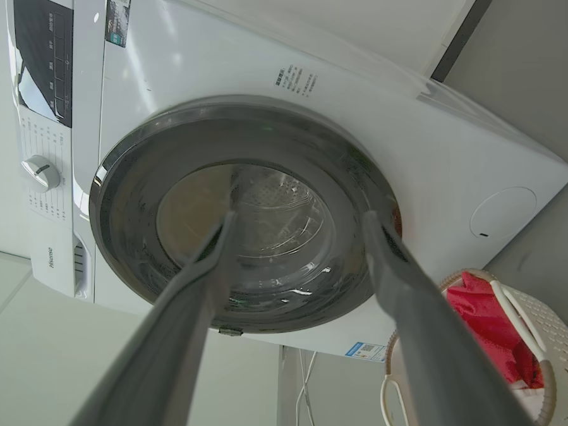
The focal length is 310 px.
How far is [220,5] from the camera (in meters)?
0.405

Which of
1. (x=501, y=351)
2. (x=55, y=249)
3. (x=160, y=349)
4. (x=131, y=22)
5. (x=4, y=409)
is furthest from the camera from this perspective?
(x=4, y=409)

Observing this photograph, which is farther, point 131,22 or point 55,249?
point 55,249

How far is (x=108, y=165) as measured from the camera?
1.363 feet

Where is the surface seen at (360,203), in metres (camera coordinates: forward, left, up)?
(0.443, -0.109, 0.013)

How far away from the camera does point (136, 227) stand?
1.657ft

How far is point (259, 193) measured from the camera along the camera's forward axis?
540 mm

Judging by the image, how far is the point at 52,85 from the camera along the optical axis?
1.333 ft

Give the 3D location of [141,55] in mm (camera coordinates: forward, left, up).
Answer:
(373, 171, 189)

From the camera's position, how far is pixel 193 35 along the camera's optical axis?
35.6 cm

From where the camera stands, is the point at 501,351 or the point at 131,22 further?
the point at 501,351

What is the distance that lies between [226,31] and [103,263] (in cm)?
46.8

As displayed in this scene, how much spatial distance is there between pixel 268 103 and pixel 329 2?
2.163 feet

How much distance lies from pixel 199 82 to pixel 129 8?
0.342 ft

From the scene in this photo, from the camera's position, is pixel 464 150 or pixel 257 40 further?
pixel 464 150

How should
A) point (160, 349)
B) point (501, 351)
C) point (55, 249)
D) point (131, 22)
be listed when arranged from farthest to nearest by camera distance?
point (55, 249)
point (501, 351)
point (131, 22)
point (160, 349)

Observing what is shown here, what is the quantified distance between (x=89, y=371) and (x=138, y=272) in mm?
908

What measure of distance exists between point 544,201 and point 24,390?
1.550m

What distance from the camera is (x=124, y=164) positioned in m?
0.412

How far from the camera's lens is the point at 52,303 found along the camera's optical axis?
131.3 cm

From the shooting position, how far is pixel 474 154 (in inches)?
17.50

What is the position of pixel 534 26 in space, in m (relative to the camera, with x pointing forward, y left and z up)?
(0.651, -0.567, 0.422)

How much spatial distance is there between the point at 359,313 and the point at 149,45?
23.97 inches
